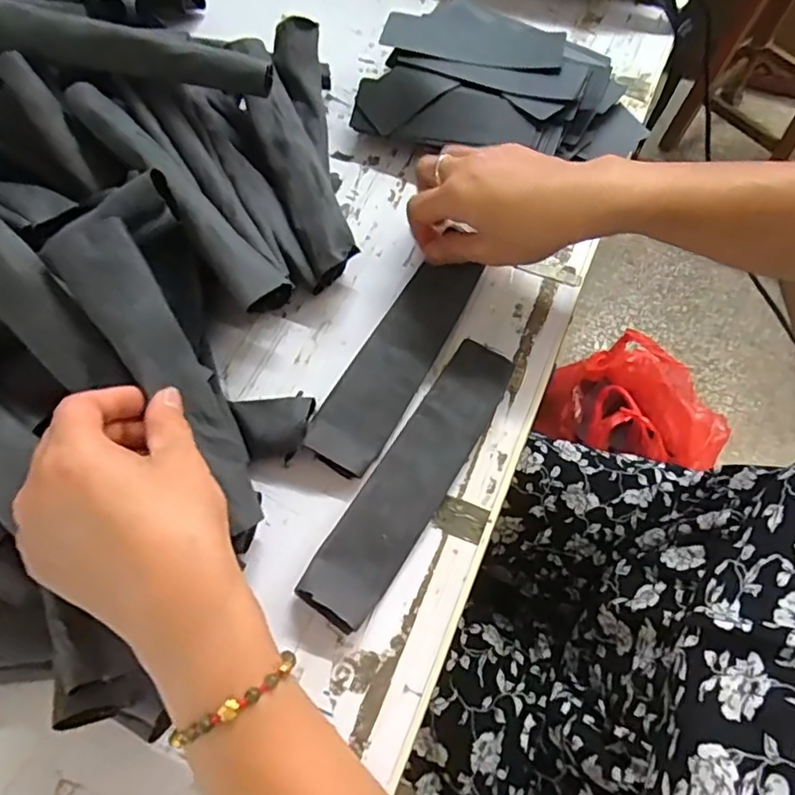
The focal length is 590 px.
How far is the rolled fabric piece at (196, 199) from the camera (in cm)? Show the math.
Opposite edges: (79, 81), (279, 307)
Physical size ≈ 18.1 cm
Apparent size = √((279 − 79)² + (307 − 81)²) = 302 px
Distance from the camera = focal length × physical size / apparent size = 590 × 18.1 / 302 = 35.4 cm
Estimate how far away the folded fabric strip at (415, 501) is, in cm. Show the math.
Opposite edges: (501, 354), (320, 614)
Physical size ≈ 19.7 cm
Apparent size = √((501 − 320)² + (614 − 354)²) = 317 px
Distance from the camera = focal length × physical size / apparent size = 590 × 19.7 / 317 = 36.7 cm
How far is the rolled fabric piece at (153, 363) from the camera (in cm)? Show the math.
Opposite edges: (62, 230), (260, 520)
Physical size ≈ 19.7 cm
Apparent size = √((260 − 62)² + (520 − 230)²) = 351 px
Distance from the camera = focal length × physical size / apparent size = 590 × 19.7 / 351 = 33.1 cm
